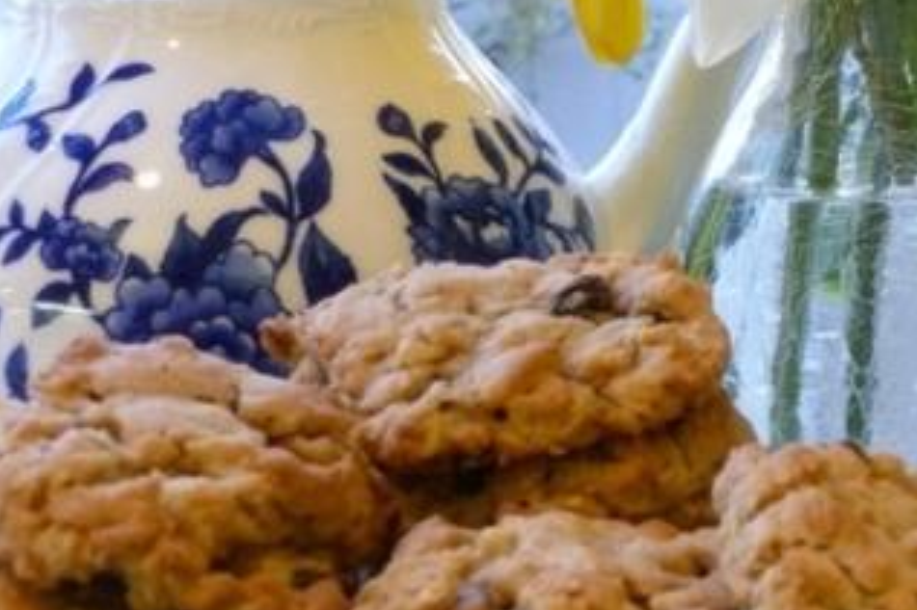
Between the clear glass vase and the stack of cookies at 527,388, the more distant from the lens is the clear glass vase.
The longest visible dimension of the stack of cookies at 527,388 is 86 mm.
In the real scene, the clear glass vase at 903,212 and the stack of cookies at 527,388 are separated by 153 mm, point to point.
